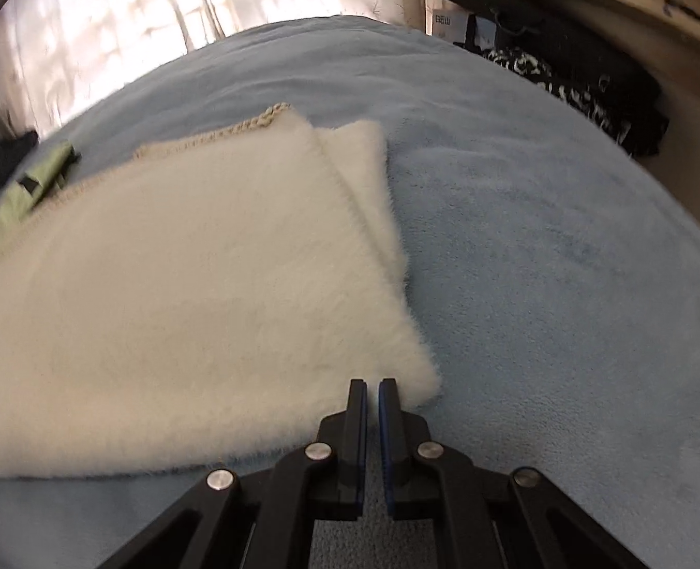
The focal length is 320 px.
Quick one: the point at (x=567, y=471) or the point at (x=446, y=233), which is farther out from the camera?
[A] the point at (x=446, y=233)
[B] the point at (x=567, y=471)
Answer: A
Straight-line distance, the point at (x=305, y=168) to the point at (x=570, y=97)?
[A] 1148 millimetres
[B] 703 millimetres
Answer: B
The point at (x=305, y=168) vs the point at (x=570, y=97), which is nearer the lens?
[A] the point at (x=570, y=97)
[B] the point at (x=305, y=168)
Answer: B
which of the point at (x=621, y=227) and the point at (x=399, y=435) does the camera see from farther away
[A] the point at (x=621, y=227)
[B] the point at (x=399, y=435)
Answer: A
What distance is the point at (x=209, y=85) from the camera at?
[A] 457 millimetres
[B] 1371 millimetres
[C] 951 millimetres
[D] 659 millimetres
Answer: A
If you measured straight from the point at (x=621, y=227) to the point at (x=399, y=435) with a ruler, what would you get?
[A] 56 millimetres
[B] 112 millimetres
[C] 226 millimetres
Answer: C
